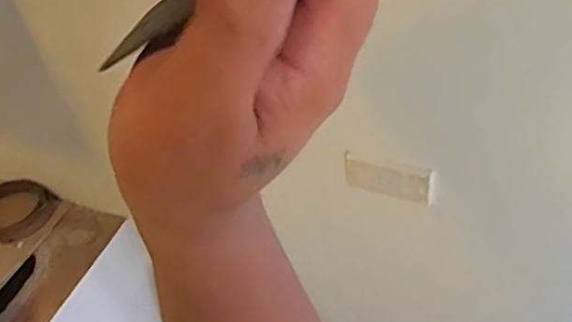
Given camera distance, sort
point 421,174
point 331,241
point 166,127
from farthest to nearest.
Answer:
point 331,241, point 421,174, point 166,127

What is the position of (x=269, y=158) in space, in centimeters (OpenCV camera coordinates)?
(-0.5, -0.1, 18.4)

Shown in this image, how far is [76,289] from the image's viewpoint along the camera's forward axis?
1150 millimetres

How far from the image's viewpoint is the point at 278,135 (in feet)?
0.59

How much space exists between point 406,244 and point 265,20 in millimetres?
766

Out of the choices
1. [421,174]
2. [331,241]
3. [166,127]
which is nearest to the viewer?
[166,127]

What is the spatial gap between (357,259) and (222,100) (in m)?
0.77

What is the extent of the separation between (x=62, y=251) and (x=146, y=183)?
1115mm

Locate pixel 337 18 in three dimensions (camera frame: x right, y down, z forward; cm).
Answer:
(1.5, -4.1, 17.4)

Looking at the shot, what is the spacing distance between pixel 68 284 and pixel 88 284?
0.154ft

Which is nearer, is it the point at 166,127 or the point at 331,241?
the point at 166,127

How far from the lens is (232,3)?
6.00 inches

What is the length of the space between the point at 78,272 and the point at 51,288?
2.15 inches

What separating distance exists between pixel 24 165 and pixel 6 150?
0.06m

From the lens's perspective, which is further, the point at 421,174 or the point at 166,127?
the point at 421,174

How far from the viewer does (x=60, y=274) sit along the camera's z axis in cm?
118.8

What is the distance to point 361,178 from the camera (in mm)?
830

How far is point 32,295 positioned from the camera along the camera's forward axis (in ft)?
3.83

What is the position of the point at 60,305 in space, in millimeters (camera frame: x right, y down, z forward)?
(-412, 265, 1139)

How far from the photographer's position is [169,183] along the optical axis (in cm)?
18.9

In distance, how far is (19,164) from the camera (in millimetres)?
1605

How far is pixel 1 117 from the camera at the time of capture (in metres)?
1.55
